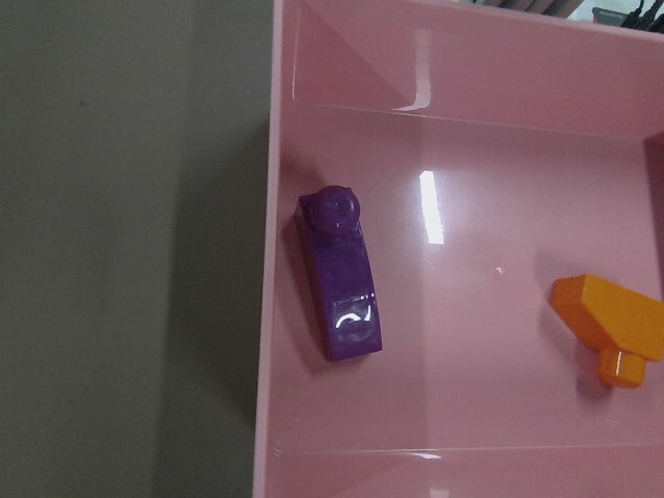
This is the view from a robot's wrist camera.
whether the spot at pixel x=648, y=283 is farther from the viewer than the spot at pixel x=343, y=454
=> yes
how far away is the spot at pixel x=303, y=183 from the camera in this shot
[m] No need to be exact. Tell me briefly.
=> Along the camera's viewing axis, the spot at pixel x=303, y=183 is 0.31m out.
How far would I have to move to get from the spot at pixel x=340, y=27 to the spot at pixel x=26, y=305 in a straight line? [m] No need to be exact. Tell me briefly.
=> Between the spot at pixel x=340, y=27 and the spot at pixel x=26, y=305, the distance is 0.23m.
